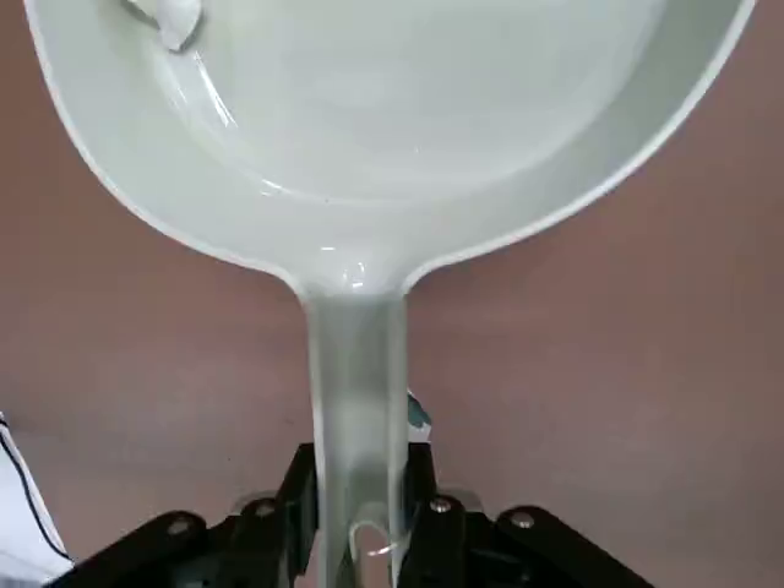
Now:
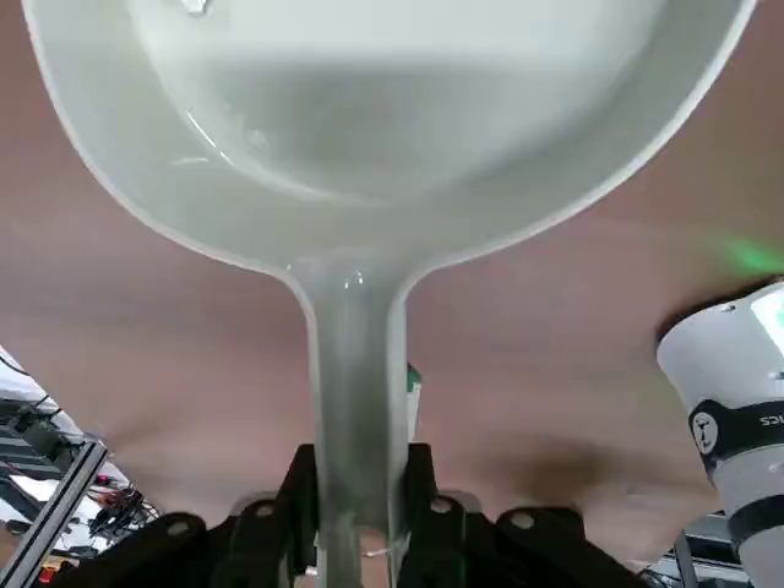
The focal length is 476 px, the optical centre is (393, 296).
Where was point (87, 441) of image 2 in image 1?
out of view
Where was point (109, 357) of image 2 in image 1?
hidden
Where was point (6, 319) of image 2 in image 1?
[68, 478]
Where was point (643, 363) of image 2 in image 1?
out of view
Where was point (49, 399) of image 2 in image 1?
out of view
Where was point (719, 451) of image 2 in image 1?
moved
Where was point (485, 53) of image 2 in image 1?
out of view
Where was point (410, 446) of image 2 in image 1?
on the gripper
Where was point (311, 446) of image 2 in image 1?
on the gripper
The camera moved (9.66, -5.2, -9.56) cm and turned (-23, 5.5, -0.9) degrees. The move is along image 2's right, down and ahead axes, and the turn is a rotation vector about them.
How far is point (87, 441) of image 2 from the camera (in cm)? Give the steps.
In image 1: out of view, so can't triangulate
Depth by eye ≈ 97.2 cm
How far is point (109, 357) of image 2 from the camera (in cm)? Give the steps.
In image 1: hidden, so can't triangulate
Depth by eye ≈ 72.3 cm
